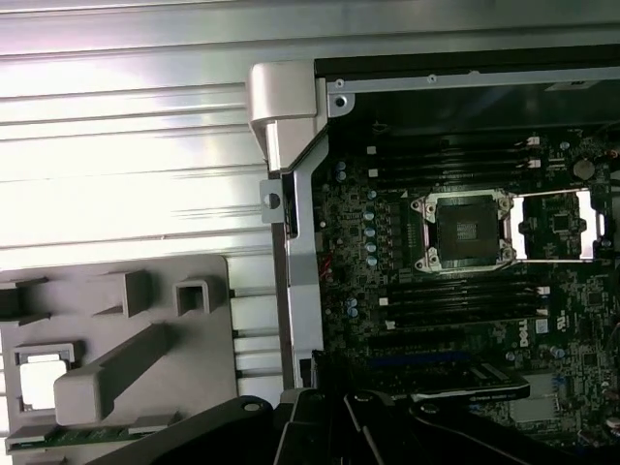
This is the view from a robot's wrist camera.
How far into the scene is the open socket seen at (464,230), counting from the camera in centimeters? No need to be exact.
35 cm
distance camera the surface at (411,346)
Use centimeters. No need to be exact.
36 cm
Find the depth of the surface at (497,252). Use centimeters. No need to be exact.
36 cm
